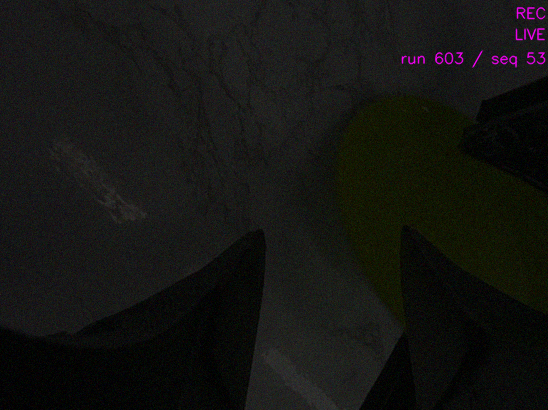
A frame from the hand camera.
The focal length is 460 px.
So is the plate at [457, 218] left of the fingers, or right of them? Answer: right
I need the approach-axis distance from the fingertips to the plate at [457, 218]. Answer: 2.6 in
